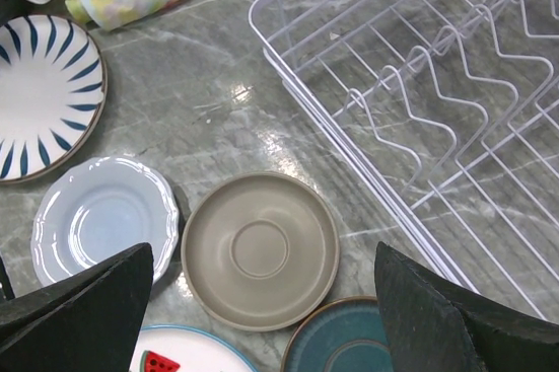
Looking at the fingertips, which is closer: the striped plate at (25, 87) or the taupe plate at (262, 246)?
taupe plate
